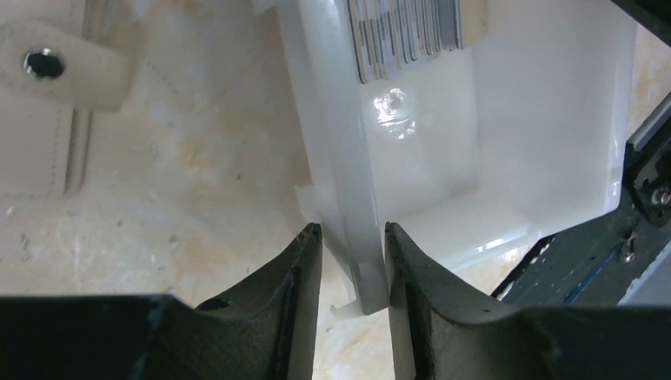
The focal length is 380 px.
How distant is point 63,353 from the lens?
32 millimetres

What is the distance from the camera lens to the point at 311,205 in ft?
0.63

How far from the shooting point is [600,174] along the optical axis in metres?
0.17

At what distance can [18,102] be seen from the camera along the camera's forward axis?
0.14 meters

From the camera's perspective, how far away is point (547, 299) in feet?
0.92

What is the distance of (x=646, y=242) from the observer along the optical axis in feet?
0.98

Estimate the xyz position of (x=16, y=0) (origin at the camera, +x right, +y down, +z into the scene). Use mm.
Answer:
(-108, -64, 130)

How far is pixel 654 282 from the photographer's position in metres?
0.33

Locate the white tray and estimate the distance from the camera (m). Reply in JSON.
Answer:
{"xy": [339, 150], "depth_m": 0.111}

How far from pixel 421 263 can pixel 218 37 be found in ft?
0.40

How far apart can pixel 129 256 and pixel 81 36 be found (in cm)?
9.0

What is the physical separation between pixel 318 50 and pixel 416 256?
63mm

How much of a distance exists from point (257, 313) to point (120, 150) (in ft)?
0.41

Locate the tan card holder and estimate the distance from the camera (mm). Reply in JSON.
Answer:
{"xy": [22, 123], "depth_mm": 142}

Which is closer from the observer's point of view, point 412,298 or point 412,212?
point 412,298

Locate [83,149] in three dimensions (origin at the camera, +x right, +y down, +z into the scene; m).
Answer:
(-0.099, -0.016, 0.150)

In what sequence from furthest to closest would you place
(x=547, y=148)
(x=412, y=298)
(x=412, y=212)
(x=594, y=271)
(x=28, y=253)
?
1. (x=594, y=271)
2. (x=412, y=212)
3. (x=547, y=148)
4. (x=28, y=253)
5. (x=412, y=298)

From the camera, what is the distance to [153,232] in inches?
6.67

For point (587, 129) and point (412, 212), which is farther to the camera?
point (412, 212)
